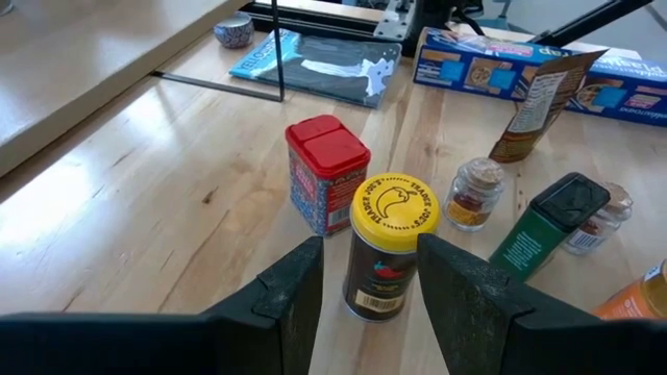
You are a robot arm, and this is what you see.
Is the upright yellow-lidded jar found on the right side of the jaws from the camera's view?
Yes.

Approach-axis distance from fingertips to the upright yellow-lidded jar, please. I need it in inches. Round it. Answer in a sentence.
It's 2in.

